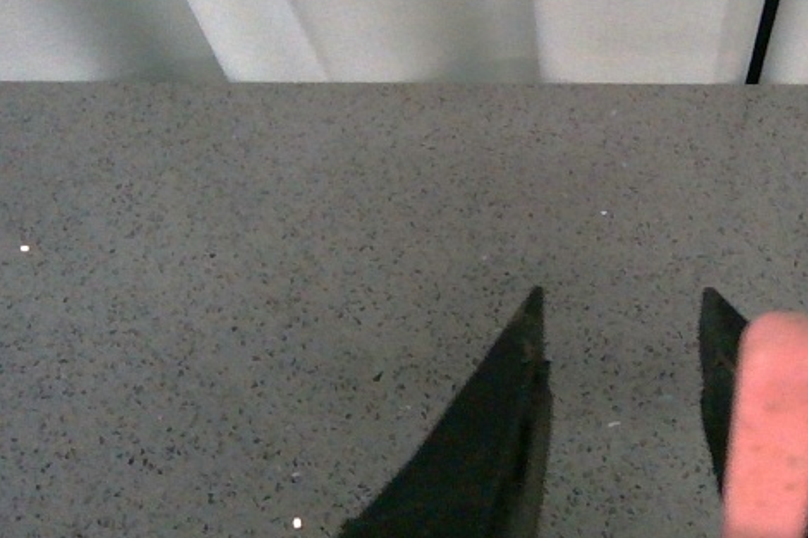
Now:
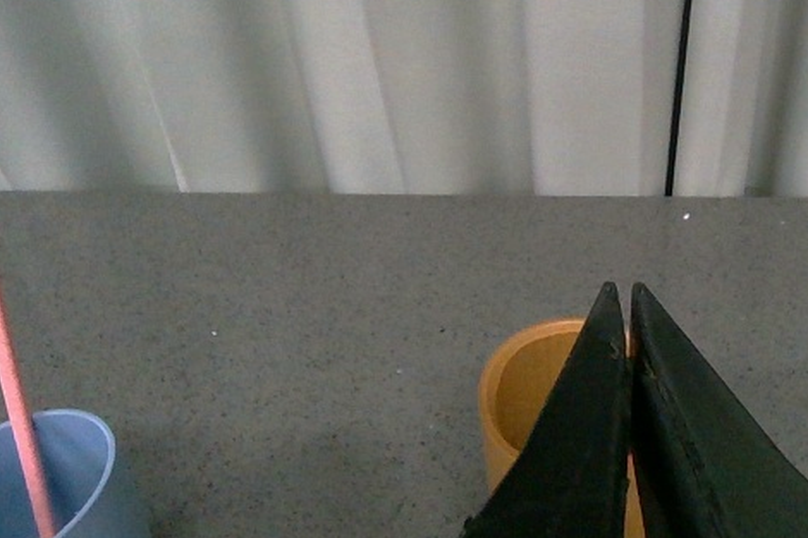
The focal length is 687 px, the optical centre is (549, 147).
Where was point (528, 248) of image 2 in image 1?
[532, 192]
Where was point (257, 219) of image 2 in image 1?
[83, 137]
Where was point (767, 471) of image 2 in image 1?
on the gripper
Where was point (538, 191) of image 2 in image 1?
[547, 75]
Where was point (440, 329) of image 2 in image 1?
[375, 376]
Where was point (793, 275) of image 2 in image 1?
out of view
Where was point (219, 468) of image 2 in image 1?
out of view
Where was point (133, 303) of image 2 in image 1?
out of view
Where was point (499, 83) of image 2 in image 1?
out of view
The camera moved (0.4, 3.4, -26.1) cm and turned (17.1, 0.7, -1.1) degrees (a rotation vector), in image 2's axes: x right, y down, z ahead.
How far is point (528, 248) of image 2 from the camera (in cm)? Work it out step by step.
Match in image 1: (532, 192)
Lens distortion: small
Corrected for the turn = (532, 192) rotated by (-17.1, -0.7, 1.1) degrees = (519, 408)
Parallax in y = 408 - 248 = 160 px
Pixels from centre = 408 - 147 = 261 px
Depth = (focal length × move down - pixels from centre × move ahead) / parallax = (687 × 3.4 - 261 × (-26.1)) / 160 = (2335.8 - (-6812.1)) / 160 = 9147.9 / 160 = 57.2 cm
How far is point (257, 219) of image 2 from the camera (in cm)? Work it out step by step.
Match in image 1: (83, 137)
Lens distortion: small
Corrected for the turn = (83, 137) rotated by (-17.1, -0.7, 1.1) degrees = (50, 339)
Parallax in x = 50 - 257 = -207 px
Pixels from centre = 50 - 549 = -499 px
Depth = (focal length × move right - pixels from centre × move ahead) / parallax = (687 × 0.4 - (-499) × (-26.1)) / (-207) = (274.8 - 13023.9) / (-207) = -12749.1 / (-207) = 61.6 cm
